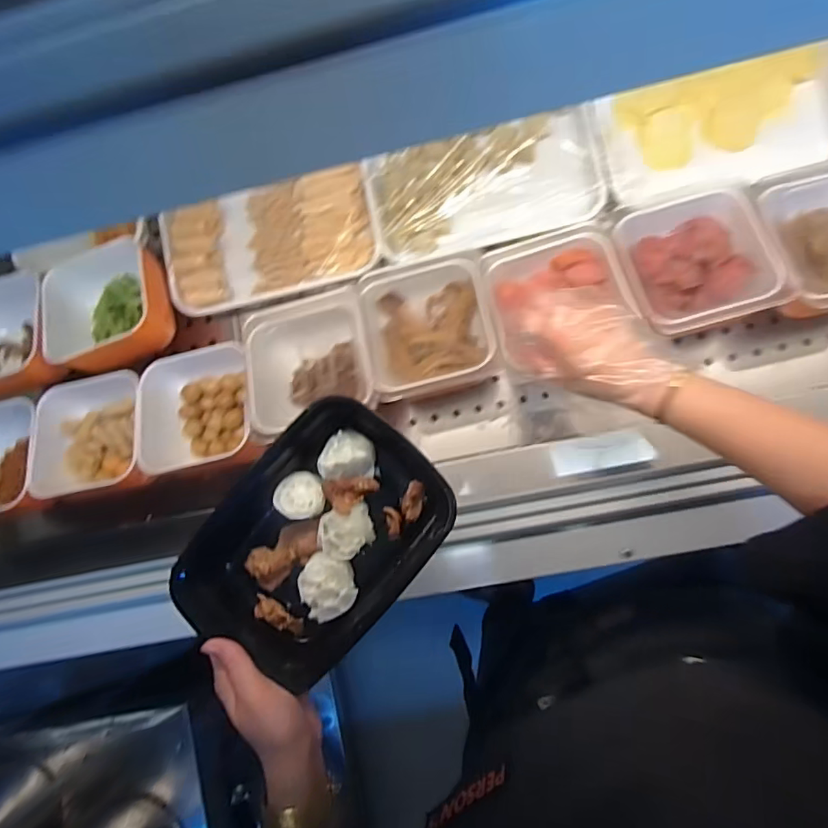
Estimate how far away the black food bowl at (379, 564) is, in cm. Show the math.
Edges: (389, 424), (202, 641)
Real size ≈ 21.9 cm
Size in pixels = √((389 − 202)² + (641 − 424)²) = 286 px
Focal length ≈ 540 px
Depth = focal length × real size / size in pixels = 540 × 21.9 / 286 = 41.3 cm
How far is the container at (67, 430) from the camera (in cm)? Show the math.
Edges: (82, 379), (82, 492)
Real size ≈ 15.1 cm
Size in pixels = 492 − 379 = 113 px
Depth = focal length × real size / size in pixels = 540 × 15.1 / 113 = 72.2 cm
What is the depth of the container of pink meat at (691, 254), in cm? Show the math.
Edges: (631, 288), (772, 244)
Real size ≈ 16.9 cm
Size in pixels = √((772 − 631)² + (288 − 244)²) = 148 px
Depth = focal length × real size / size in pixels = 540 × 16.9 / 148 = 61.7 cm
